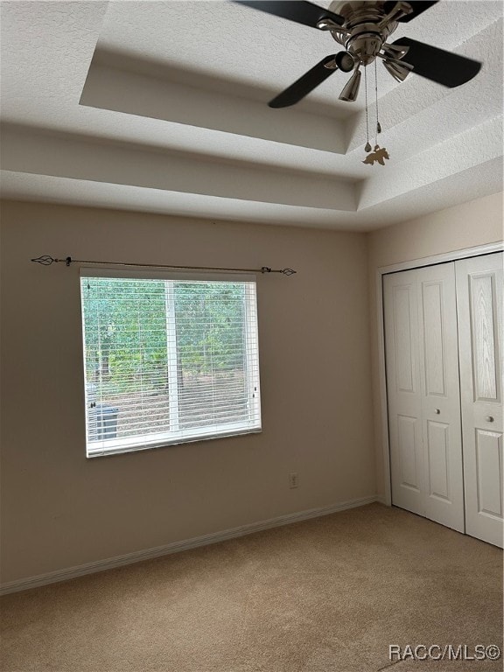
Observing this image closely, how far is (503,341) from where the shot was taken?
10.2 ft

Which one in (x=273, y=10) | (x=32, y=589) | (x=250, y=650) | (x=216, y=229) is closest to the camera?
(x=273, y=10)

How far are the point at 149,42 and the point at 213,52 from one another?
0.90ft

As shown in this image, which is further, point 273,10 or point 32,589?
point 32,589

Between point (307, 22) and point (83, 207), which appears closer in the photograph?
point (307, 22)

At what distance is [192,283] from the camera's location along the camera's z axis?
3.49 metres

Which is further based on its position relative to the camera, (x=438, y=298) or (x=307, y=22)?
(x=438, y=298)

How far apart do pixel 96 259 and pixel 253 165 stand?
3.93 ft

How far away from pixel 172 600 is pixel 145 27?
2.87m

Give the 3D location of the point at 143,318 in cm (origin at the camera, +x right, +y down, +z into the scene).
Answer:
(-75, -12, 331)

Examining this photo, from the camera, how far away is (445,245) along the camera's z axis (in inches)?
137

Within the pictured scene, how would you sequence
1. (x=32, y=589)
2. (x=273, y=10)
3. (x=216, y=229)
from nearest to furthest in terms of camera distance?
(x=273, y=10), (x=32, y=589), (x=216, y=229)

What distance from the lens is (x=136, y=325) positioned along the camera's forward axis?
3.28 meters

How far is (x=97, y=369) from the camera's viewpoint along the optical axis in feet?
10.3

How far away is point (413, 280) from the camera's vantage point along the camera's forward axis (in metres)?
3.81

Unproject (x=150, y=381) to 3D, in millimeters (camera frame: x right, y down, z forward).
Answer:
(-715, 316, 3324)

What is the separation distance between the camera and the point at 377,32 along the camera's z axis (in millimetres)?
1351

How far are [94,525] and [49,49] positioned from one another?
106 inches

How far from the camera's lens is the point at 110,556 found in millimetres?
3150

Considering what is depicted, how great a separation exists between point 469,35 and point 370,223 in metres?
1.91

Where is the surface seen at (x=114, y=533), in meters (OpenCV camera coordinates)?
(-0.92, 1.32, 3.17)

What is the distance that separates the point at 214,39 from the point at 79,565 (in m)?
3.08

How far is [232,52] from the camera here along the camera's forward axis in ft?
6.84
